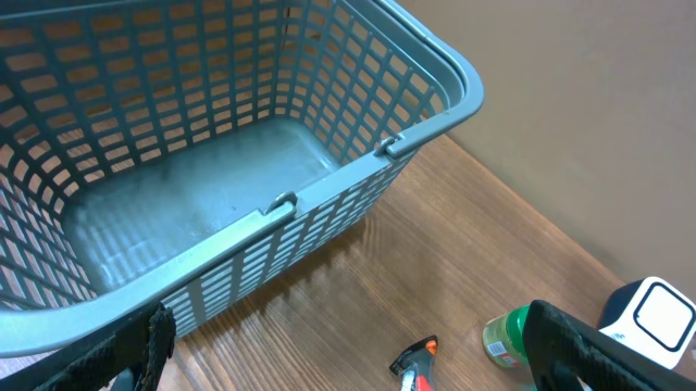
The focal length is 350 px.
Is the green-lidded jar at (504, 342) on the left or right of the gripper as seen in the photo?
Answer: right
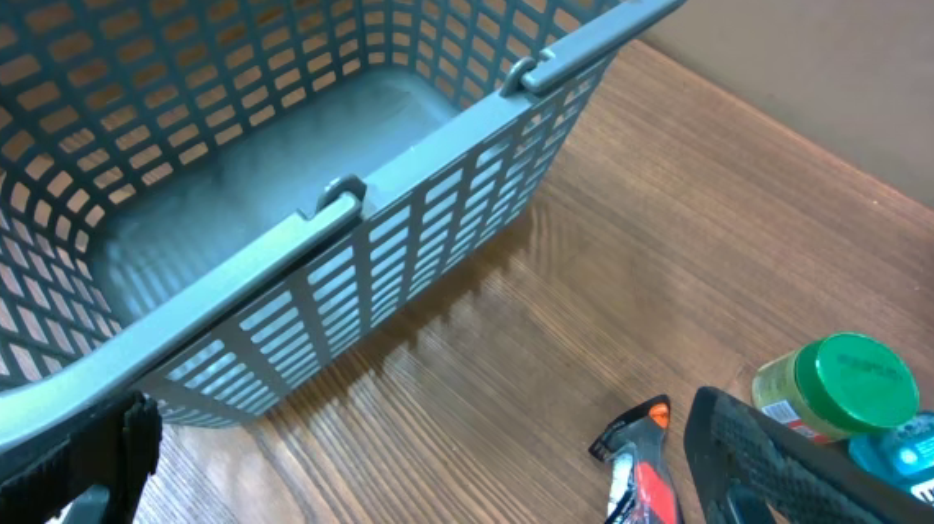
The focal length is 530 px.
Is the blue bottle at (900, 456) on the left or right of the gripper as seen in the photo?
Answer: right
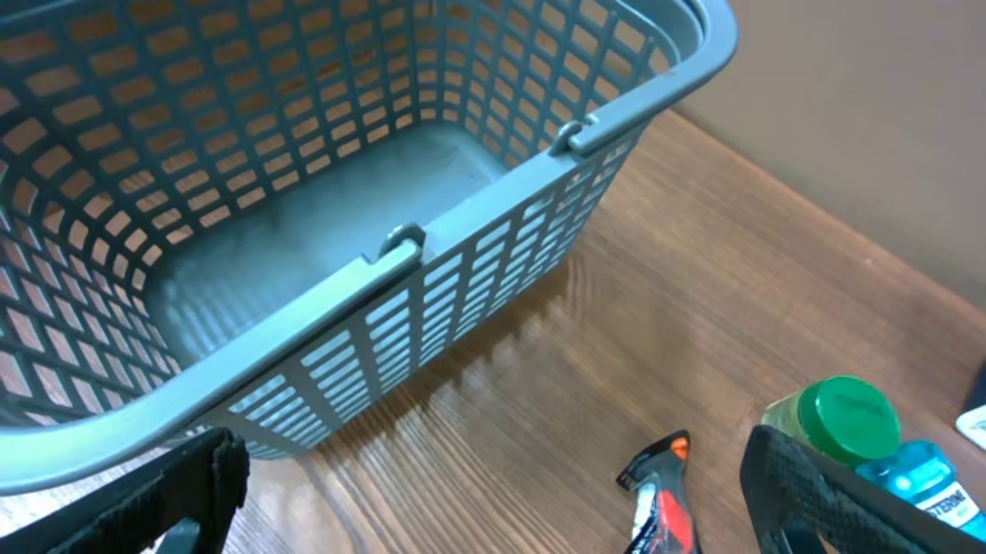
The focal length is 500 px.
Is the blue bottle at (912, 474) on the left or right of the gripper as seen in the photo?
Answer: right
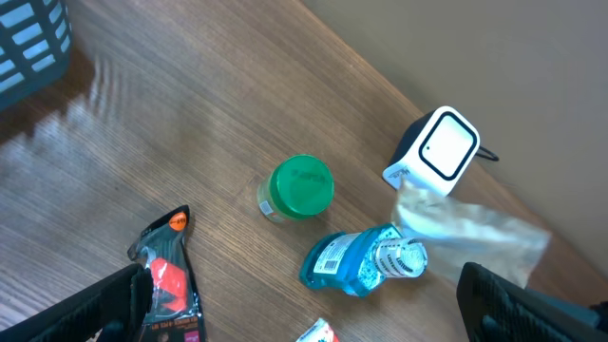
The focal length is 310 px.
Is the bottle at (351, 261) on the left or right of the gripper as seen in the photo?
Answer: right
